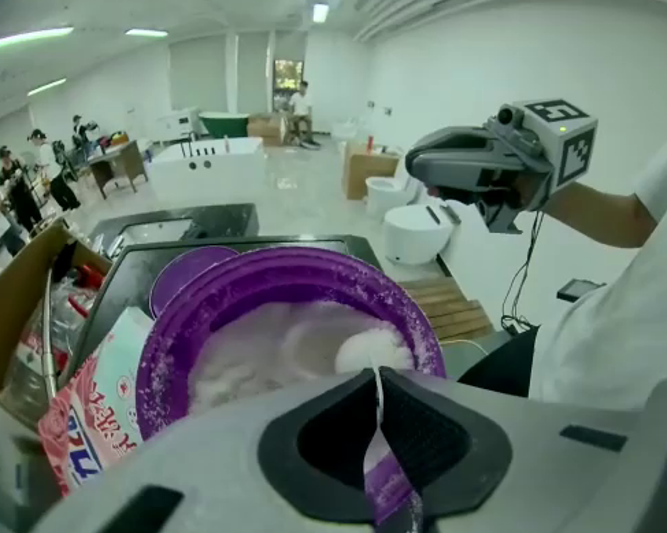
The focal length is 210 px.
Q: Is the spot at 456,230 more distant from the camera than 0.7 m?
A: yes
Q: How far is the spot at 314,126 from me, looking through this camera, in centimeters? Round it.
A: 430 cm
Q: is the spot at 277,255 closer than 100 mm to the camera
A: no
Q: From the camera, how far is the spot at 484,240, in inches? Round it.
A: 51 in
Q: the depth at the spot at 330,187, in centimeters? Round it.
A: 291 cm
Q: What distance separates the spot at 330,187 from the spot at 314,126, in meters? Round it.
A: 2.54 m
